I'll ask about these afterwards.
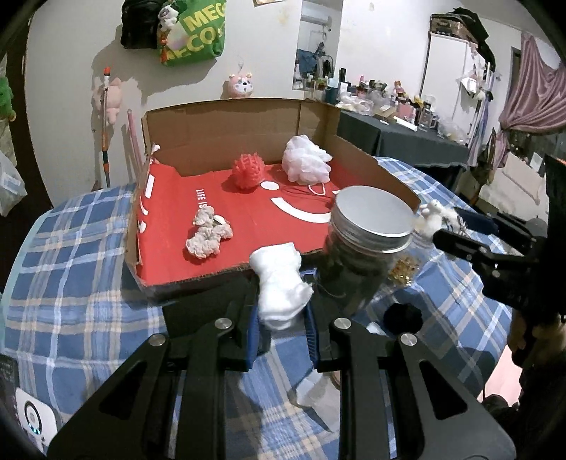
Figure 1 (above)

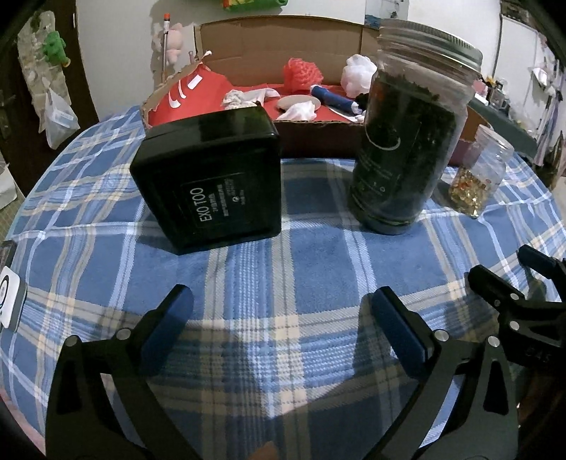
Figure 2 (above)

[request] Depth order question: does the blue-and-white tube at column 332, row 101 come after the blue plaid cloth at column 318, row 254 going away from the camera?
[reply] Yes
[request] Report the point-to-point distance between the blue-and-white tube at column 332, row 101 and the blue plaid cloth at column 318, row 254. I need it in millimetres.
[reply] 220
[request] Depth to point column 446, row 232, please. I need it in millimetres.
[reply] 145
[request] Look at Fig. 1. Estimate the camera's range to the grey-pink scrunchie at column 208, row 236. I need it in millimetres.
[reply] 243
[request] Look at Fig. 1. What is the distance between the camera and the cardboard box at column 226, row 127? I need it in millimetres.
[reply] 353
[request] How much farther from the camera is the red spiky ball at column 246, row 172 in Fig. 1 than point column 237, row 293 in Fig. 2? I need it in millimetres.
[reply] 206
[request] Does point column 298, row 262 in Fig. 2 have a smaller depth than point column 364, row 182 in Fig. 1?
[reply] Yes
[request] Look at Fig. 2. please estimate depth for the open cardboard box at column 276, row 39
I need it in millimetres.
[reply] 273
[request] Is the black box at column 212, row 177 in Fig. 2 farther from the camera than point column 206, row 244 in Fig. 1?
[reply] No
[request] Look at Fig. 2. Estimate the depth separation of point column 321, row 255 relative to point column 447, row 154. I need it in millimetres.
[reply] 46
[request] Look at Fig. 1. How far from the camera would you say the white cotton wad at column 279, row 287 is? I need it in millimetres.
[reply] 99
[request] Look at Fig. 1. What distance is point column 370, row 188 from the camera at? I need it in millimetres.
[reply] 151
